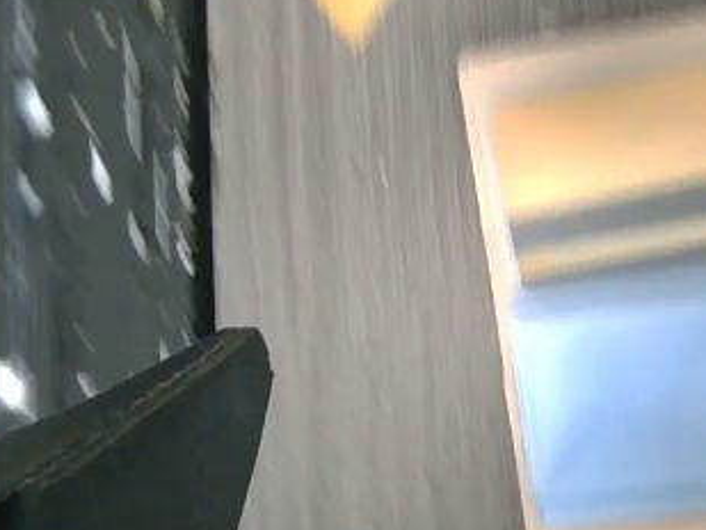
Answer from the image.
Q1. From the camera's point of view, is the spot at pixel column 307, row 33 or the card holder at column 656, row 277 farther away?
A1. The spot at pixel column 307, row 33 is more distant.

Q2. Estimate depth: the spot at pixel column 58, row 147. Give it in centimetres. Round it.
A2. The spot at pixel column 58, row 147 sits about 36 cm away.

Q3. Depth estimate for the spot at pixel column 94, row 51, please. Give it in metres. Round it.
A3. Estimated at 0.36 m.

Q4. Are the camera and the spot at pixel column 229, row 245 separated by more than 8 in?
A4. yes

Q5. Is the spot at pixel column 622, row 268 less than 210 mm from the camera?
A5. no

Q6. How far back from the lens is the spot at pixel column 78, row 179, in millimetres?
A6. It's roughly 359 mm from the lens.

